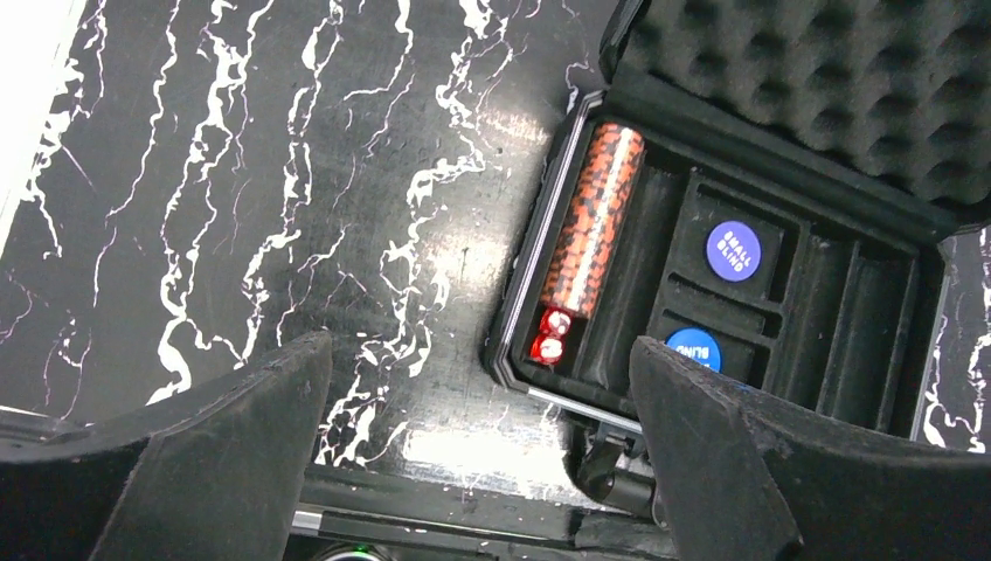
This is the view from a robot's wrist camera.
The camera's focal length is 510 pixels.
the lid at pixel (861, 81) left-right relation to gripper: right
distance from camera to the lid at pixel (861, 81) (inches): 12.4
